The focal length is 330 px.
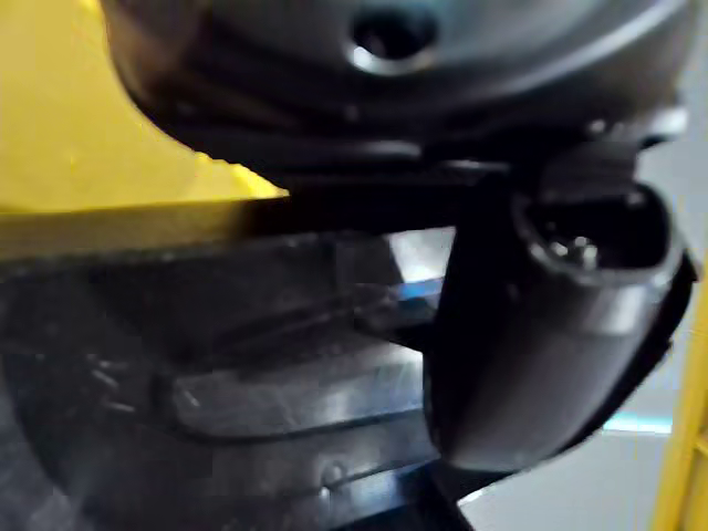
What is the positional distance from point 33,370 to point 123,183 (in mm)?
78

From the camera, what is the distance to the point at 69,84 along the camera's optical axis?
4.20 inches

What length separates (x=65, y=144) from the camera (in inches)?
4.33

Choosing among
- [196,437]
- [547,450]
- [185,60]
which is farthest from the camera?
[196,437]

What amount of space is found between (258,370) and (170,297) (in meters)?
0.033

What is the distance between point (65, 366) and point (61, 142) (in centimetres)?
7.8

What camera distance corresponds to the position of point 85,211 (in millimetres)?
68

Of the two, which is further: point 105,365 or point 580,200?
point 105,365

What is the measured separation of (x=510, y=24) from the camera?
0.040m

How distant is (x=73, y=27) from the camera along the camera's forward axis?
102 millimetres

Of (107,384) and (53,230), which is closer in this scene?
(53,230)

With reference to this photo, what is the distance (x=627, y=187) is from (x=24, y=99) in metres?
0.161

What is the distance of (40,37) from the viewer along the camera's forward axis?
3.86 inches

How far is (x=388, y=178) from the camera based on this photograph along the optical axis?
6.3 cm

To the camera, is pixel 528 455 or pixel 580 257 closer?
pixel 580 257

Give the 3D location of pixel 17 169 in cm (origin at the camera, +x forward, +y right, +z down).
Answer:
(10.3, -11.2, -3.7)

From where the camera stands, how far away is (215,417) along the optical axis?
0.098 meters

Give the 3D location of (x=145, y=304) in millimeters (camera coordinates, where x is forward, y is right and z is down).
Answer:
(83, -56, 5)

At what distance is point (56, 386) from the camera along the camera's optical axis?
0.082 meters

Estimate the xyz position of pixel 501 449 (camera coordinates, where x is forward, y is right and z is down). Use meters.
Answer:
(0.071, 0.028, 0.035)

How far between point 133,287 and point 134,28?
0.187 feet

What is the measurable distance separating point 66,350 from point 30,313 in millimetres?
12

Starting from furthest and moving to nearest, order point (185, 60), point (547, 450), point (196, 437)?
point (196, 437) → point (547, 450) → point (185, 60)
